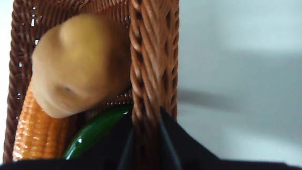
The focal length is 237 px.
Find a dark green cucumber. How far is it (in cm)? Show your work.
Position in the image: (95, 128)
Opposite edges: (62, 156), (127, 103)
Apparent span = sqrt((127 - 62)**2 + (156 - 103)**2) = 84 px
Real span ~ 6.4 cm
Distance from the camera = focal length * real span / apparent span = 237 * 6.4 / 84 = 18.1 cm
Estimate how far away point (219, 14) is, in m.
0.227
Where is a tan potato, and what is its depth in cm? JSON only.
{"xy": [79, 66], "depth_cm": 16.3}
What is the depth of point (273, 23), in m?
0.201
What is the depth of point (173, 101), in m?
0.138
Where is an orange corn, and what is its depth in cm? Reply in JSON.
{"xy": [37, 132], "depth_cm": 18.8}
